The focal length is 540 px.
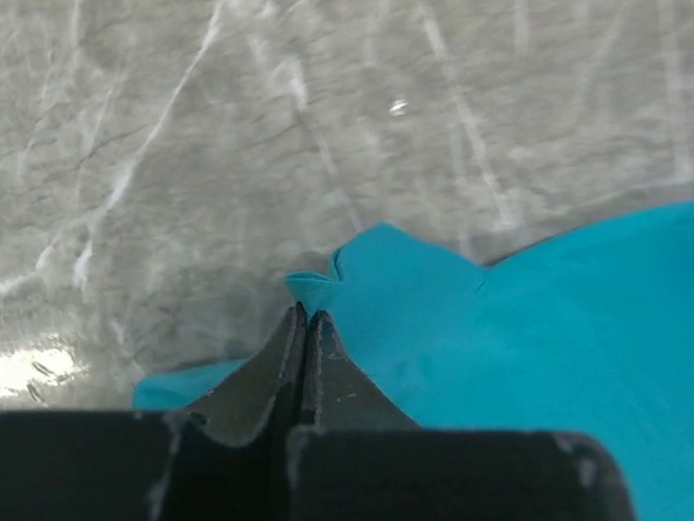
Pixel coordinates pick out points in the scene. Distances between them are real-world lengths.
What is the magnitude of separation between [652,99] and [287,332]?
0.396 m

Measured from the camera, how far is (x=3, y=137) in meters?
0.229

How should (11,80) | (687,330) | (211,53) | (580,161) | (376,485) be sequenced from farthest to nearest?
1. (687,330)
2. (580,161)
3. (211,53)
4. (11,80)
5. (376,485)

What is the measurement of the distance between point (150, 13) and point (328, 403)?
25.0 centimetres

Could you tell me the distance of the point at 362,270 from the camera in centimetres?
28.6

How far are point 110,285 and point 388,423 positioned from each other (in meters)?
0.196

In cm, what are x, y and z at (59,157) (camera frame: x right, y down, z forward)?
(-12.9, -4.6, 23.7)

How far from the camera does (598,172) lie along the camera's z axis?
0.370 metres

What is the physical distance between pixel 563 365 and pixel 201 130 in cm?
26.1

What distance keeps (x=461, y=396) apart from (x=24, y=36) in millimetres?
288

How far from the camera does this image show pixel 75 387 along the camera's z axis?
22.6cm

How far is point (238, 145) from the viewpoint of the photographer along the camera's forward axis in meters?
0.272

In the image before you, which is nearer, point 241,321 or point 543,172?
point 241,321

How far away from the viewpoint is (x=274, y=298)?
0.875 ft

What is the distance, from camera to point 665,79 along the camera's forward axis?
0.415m

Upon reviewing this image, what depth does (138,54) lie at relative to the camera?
0.258 meters

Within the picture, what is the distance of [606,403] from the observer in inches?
14.09

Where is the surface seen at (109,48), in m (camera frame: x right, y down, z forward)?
(-0.114, -0.101, 0.253)

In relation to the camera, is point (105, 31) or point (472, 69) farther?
point (472, 69)

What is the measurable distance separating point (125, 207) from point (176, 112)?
0.054m

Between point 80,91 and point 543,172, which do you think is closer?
point 80,91

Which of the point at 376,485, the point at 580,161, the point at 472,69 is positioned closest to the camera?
the point at 376,485

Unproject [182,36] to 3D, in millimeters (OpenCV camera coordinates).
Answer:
(-83, -113, 268)
